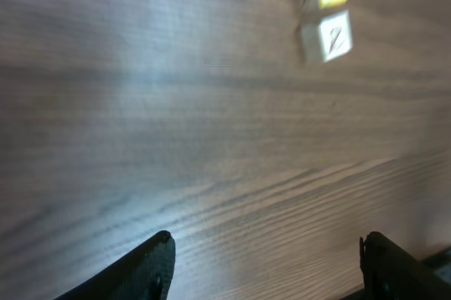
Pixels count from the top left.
[request] For the next grasp on the wooden block @ (x=327, y=36), shift left or shift right?
[reply] right
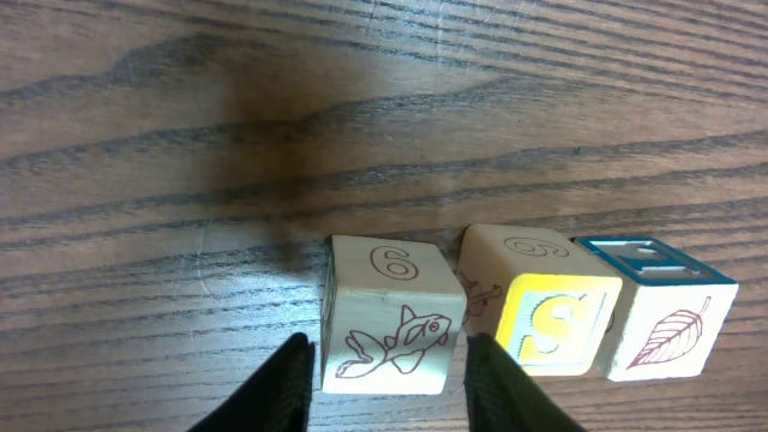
[request] For the next grasp on the leaf drawing @ (x=676, y=334), shift left or shift right?
[reply] right
